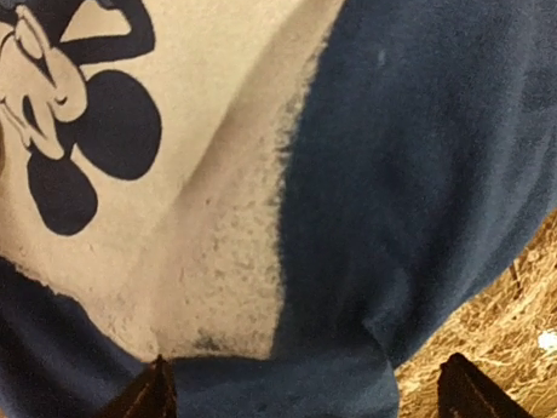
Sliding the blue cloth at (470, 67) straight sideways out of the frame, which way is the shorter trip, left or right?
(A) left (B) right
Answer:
(B)
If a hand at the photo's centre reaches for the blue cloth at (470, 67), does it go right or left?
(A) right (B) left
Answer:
(A)
